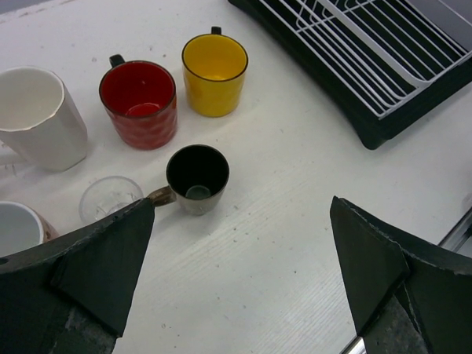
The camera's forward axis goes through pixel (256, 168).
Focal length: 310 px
### Please state where the yellow cup is relative to the camera as three numbers (x, y, z) in centimeters, using axes x right, y down, z forward.
(-6.1, -16.1, 45.6)

### vector from the fingertips to the white mug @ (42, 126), camera axes (x right, y down, z forward), in centimeters?
(-20.4, -6.6, 15.3)

